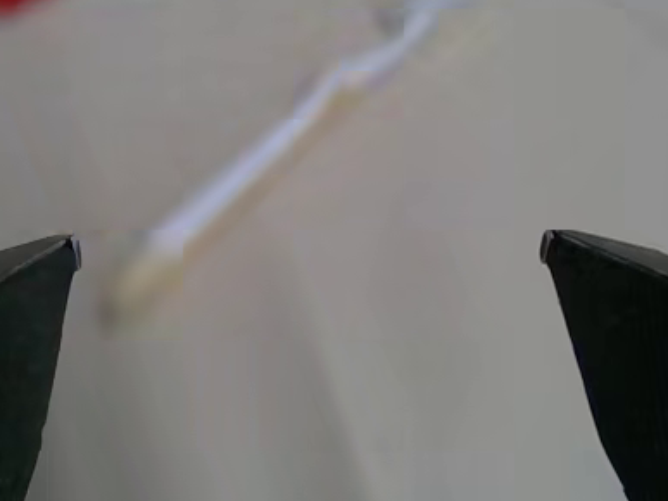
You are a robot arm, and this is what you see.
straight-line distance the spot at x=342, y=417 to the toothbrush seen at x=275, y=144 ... 10 cm
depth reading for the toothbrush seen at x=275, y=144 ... 24 cm
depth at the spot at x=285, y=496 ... 18 cm
